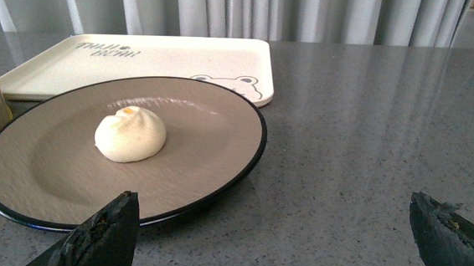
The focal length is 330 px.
fingertip distance (the plate at (45,177)) - 8.7in
